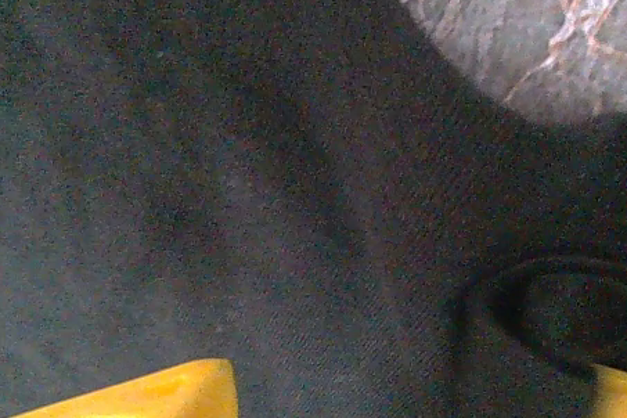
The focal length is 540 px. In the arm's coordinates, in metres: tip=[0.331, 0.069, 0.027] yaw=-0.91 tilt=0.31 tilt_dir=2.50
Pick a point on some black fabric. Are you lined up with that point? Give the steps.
Black fabric: at (213, 151)
Spot straight below the gripper: (405, 342)
Offset right in the image ≈ -0.034 m
Offset up in the image ≈ 0.036 m
Image right, in the arm's axes = (cos(yaw), sin(yaw)) = (cos(-0.91), sin(-0.91)) = (0.614, -0.790)
Image up, in the arm's axes = (-sin(yaw), cos(yaw)) = (0.790, 0.614)
Move = offset right × image right + offset up × image up = -0.034 × (0.614, -0.790) + 0.036 × (0.790, 0.614) = (0.008, 0.049) m
Target = tip + move = (0.331, 0.069) + (0.008, 0.049) = (0.339, 0.118) m
Distance to move = √(0.008² + 0.049²) = 0.050 m
Lined up (within 0.02 m)? 0.050 ≥ 0.02, so no
